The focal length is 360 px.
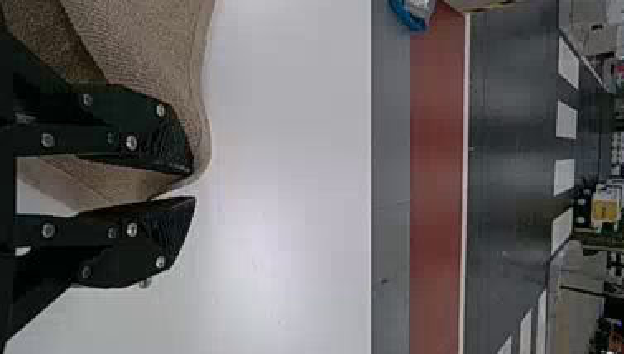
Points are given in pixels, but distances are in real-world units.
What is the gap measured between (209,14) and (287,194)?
0.177 metres

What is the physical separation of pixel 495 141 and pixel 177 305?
11.835 feet

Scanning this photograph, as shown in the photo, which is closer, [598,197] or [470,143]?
[470,143]

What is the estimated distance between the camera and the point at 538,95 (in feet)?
15.042

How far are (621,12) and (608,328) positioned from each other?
864.0 centimetres

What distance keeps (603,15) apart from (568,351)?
6.129 m

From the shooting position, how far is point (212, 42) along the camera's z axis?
0.994 ft

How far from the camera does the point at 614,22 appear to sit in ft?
20.693

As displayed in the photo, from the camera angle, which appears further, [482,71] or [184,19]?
[482,71]

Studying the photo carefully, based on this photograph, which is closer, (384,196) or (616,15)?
(384,196)

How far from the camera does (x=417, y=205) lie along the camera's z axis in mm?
2265

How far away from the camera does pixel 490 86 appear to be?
3213 millimetres

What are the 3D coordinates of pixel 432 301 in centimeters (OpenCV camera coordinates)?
(84.8, 87.8, 248.6)

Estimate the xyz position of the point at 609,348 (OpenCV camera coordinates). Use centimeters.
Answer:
(829.4, 477.2, 972.7)

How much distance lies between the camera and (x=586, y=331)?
8726 millimetres

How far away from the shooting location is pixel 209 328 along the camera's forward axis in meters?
0.305

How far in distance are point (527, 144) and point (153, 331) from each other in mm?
4806

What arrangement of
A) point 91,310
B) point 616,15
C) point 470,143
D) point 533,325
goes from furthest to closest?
point 616,15 > point 533,325 > point 470,143 > point 91,310

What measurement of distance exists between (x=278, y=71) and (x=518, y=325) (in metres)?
5.060

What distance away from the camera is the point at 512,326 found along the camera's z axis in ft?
13.360

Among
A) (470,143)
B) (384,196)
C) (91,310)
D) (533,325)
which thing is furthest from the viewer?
(533,325)

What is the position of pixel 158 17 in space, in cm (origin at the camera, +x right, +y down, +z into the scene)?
(-11.0, -11.4, 25.9)

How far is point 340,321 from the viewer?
432 millimetres
